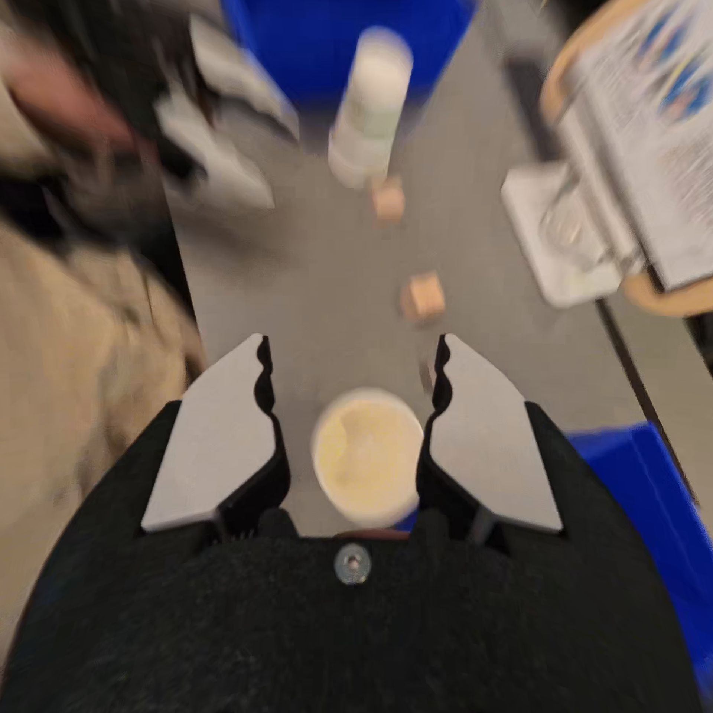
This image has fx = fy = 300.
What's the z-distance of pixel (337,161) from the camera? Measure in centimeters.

40.8 cm

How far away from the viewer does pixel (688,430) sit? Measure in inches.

18.5 in

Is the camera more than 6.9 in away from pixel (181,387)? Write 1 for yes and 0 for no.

1

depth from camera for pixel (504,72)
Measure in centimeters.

53.8 cm

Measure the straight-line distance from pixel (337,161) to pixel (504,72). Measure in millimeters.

404 mm

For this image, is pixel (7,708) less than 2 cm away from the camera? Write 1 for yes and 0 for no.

0

